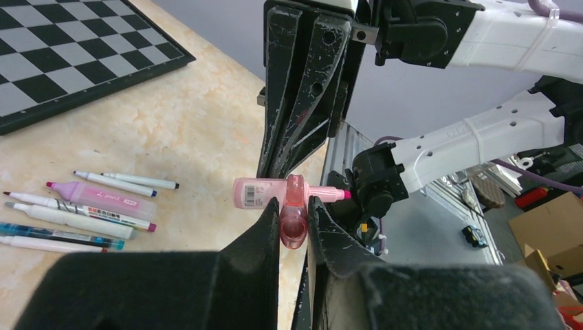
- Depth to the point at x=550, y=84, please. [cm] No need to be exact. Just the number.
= 36
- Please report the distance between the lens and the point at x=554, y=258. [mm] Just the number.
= 3075
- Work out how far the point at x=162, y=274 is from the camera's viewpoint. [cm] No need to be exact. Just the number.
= 3
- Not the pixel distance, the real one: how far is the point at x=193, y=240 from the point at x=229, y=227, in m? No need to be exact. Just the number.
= 0.05
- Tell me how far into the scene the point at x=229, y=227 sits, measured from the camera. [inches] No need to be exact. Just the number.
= 15
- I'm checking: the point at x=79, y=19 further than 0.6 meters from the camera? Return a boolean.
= false
